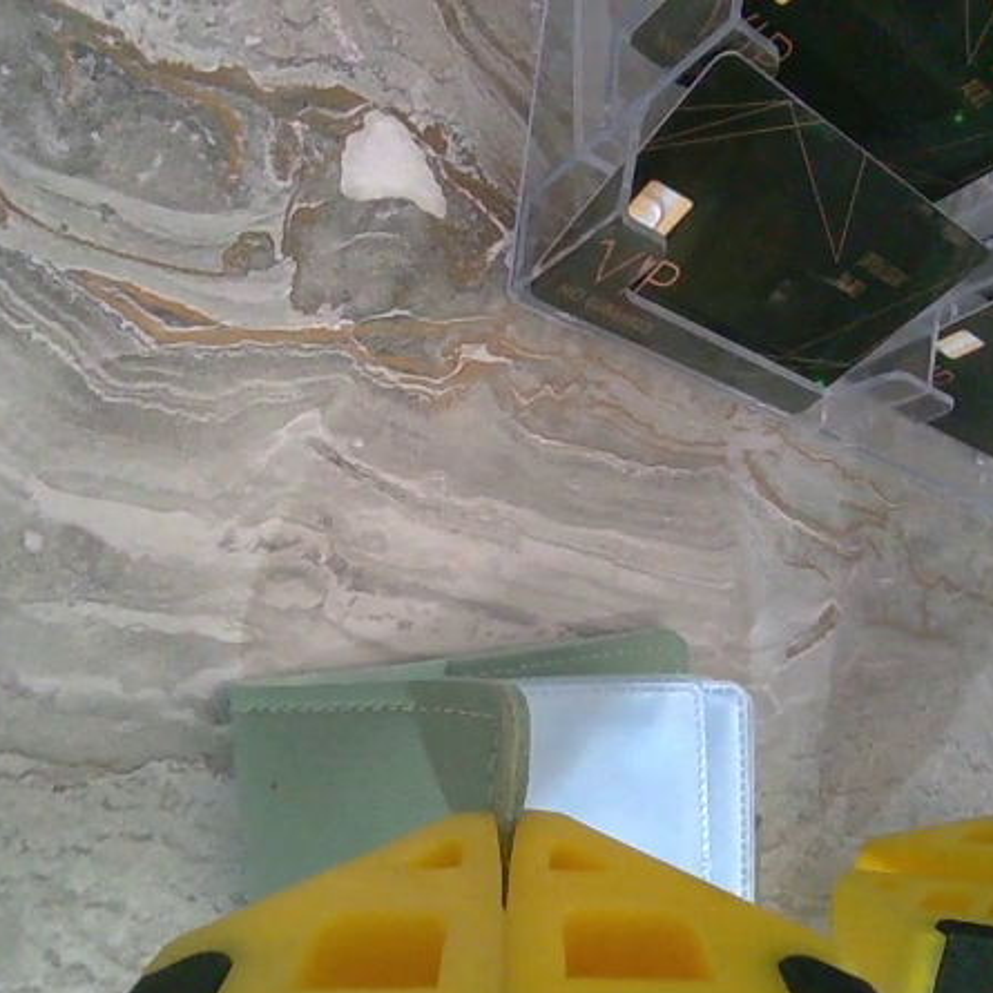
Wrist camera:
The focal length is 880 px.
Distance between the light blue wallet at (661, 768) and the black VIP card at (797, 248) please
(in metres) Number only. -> 0.104
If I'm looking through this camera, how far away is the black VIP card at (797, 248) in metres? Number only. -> 0.173
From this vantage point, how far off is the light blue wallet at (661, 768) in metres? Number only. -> 0.157
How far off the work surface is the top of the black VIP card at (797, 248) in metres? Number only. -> 0.048
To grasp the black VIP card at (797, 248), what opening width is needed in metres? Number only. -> 0.042
